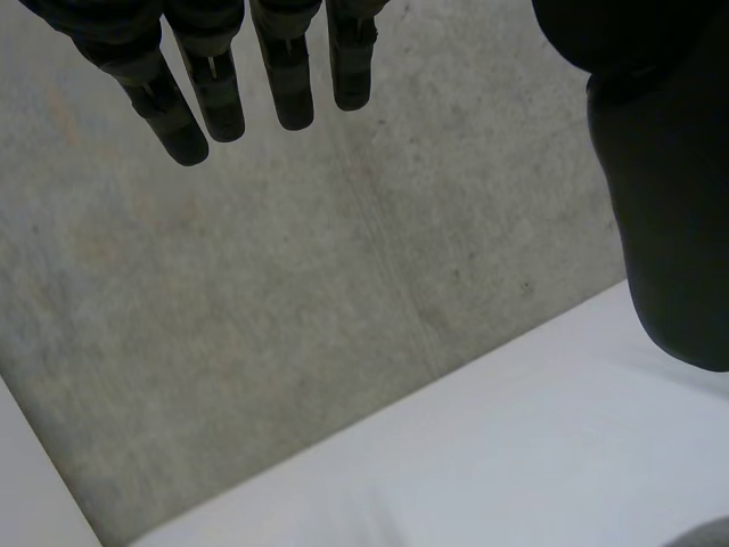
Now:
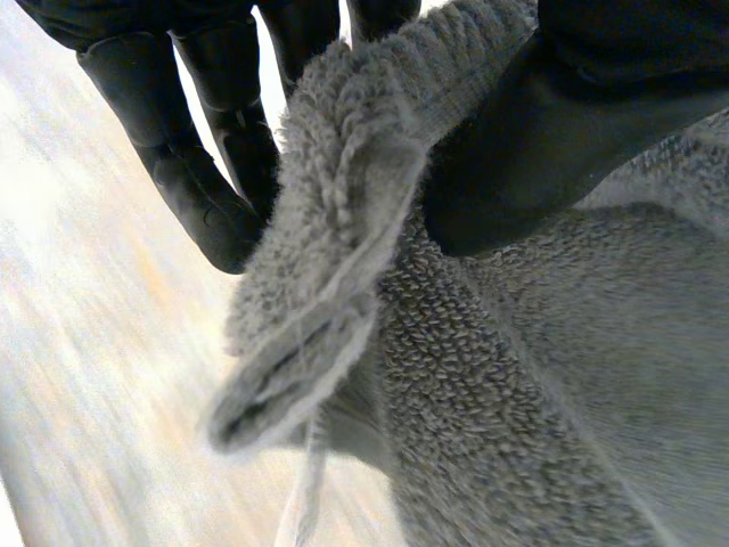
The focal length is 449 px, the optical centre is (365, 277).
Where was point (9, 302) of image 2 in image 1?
out of view
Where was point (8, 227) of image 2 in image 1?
out of view
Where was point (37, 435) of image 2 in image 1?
out of view
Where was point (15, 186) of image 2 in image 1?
out of view
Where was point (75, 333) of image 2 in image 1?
out of view
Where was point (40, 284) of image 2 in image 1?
out of view
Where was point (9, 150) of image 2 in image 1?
out of view
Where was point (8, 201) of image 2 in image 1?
out of view
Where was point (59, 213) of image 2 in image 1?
out of view
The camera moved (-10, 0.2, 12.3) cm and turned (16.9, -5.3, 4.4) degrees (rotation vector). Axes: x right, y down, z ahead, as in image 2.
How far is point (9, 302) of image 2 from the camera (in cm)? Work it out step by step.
Match in image 1: out of view, so can't triangulate
Depth ≈ 52.1 cm
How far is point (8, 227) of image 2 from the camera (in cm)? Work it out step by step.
Match in image 1: out of view, so can't triangulate
Depth ≈ 54.1 cm
